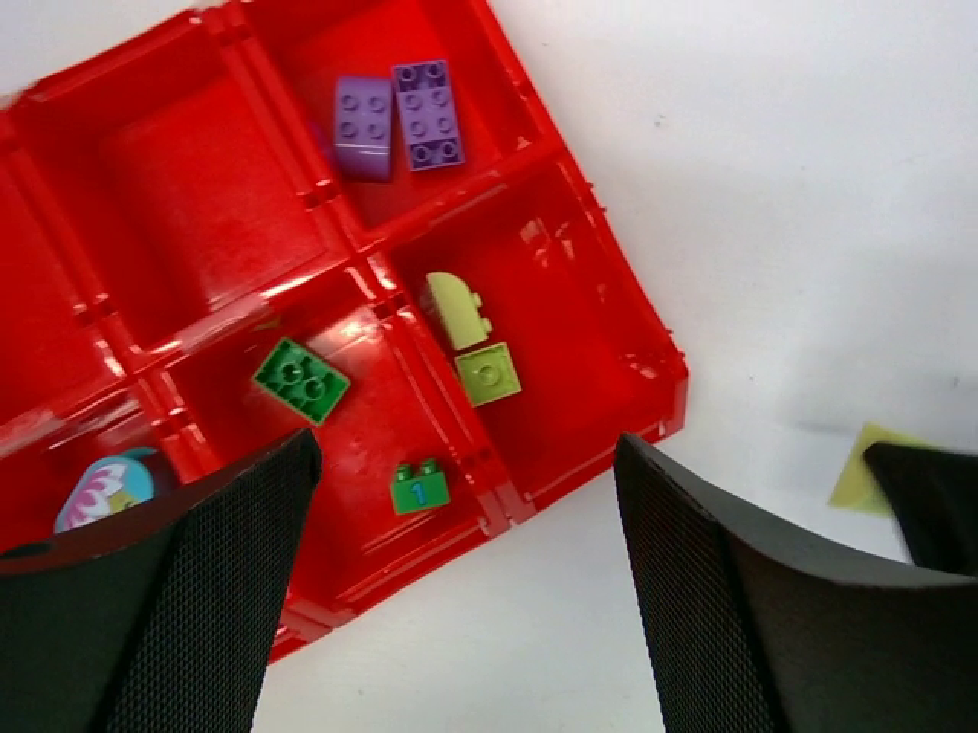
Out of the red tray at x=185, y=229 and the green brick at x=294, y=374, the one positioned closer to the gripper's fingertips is the green brick.
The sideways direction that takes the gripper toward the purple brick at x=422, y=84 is left.
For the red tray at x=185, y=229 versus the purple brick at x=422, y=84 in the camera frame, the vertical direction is down.
